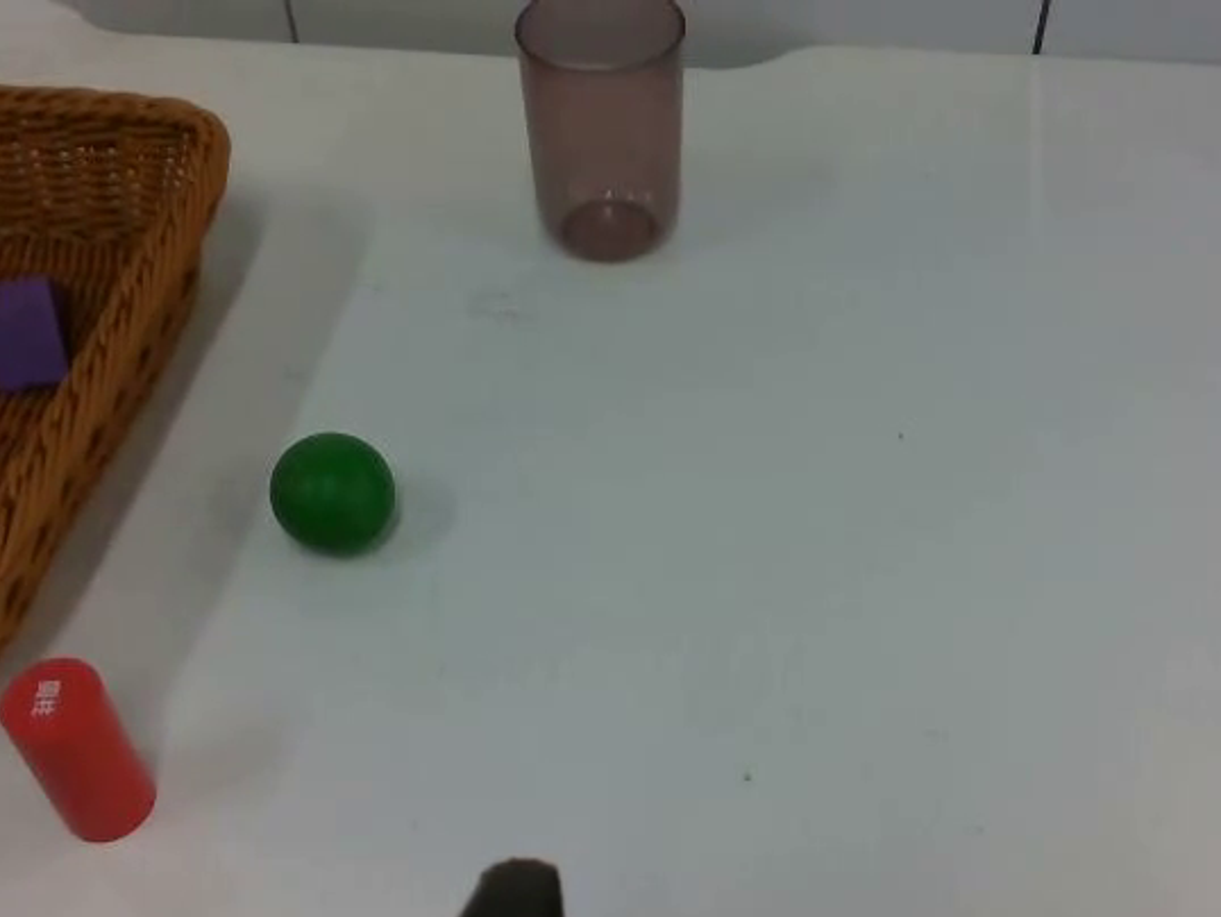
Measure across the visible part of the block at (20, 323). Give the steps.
Physical size ≈ 4.1 cm
Endpoints: (14, 280), (31, 387)
Size in pixels = √((31 − 14)² + (387 − 280)²) = 108 px
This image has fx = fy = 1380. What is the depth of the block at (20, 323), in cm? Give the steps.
Depth = focal length × physical size ÷ size in pixels = 1380 × 4.1 ÷ 108 = 52.4 cm
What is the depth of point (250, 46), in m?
0.76
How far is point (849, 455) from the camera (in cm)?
54.3
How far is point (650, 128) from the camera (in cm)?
57.1
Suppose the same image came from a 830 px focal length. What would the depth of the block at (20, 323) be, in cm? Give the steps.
Depth = focal length × physical size ÷ size in pixels = 830 × 4.1 ÷ 108 = 31.5 cm
